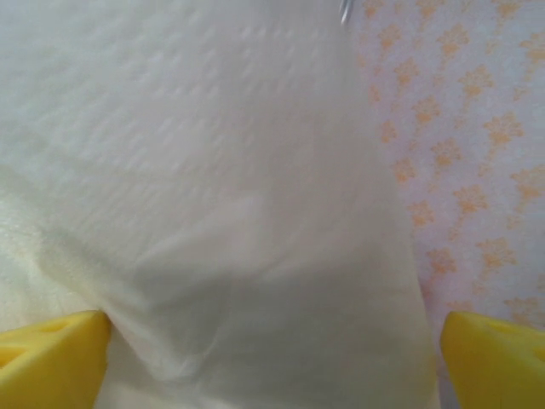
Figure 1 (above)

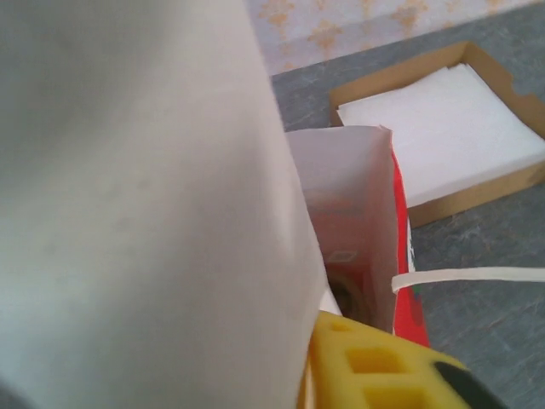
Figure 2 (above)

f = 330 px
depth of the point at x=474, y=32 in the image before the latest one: 55.2 cm.
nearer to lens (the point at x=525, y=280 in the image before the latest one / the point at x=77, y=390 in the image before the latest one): The point at x=77, y=390 in the image before the latest one.
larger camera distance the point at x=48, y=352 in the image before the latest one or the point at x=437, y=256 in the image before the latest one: The point at x=437, y=256 in the image before the latest one.
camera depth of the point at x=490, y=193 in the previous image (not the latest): 53.4 cm.
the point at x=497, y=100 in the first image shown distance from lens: 52.4 cm.
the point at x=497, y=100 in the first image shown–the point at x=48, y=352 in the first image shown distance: 63.6 cm.
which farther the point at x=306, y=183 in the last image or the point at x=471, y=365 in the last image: The point at x=471, y=365 in the last image.
